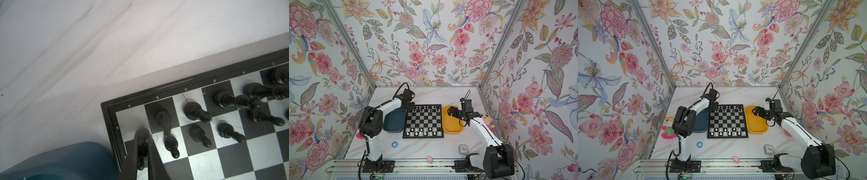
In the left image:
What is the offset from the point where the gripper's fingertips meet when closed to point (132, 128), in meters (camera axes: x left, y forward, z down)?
(0.013, 0.030, -0.004)

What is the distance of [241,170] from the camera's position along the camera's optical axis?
0.12m

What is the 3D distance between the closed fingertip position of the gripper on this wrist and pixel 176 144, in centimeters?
4.6

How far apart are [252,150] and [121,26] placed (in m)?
0.22

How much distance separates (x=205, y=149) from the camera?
0.12m

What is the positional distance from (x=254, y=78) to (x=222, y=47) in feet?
0.17

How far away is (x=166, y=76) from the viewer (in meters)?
0.14

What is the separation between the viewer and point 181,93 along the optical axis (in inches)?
4.82

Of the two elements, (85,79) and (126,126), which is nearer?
(126,126)

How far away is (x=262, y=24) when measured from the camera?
13.9cm

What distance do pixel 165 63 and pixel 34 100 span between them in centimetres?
19.7

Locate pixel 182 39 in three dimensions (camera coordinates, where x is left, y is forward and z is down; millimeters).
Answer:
(-55, 142, -63)

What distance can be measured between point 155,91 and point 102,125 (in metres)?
0.09

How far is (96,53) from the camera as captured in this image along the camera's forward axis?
0.477 feet

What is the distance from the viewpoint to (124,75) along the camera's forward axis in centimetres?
14.4

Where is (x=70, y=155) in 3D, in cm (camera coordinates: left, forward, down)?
(7.2, 10.0, 6.3)

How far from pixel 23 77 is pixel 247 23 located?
0.33 meters

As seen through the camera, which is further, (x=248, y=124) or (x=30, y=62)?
(x=30, y=62)

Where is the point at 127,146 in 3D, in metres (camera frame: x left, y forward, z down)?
(0.019, 0.124, 0.067)

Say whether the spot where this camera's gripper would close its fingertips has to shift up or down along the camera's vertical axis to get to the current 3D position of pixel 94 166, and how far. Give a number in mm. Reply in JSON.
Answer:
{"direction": "down", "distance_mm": 20}

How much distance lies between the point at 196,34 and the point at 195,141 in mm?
130

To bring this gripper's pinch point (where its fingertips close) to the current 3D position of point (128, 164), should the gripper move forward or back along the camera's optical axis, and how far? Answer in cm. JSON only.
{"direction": "back", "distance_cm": 2.9}

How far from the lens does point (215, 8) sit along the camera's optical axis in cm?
14.1

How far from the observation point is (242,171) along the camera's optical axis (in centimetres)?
12.1
